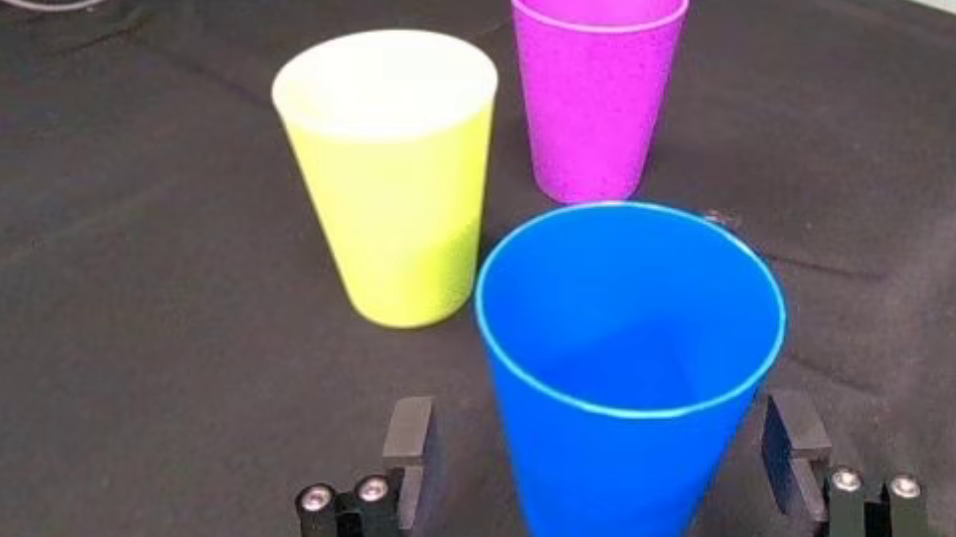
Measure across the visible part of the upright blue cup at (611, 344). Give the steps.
Real span ≈ 8.4 cm
Edges: (523, 510), (684, 210)
Span in the image = √((684 - 523)² + (510 - 210)²) = 340 px
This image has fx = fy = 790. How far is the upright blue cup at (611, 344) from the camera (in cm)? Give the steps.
Depth = focal length · real span / span in the image = 790 · 8.4 / 340 = 19.5 cm
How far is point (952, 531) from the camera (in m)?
0.215
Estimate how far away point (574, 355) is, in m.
0.210
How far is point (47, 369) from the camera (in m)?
0.248
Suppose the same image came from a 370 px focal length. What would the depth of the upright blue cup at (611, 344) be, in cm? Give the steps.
Depth = focal length · real span / span in the image = 370 · 8.4 / 340 = 9.1 cm
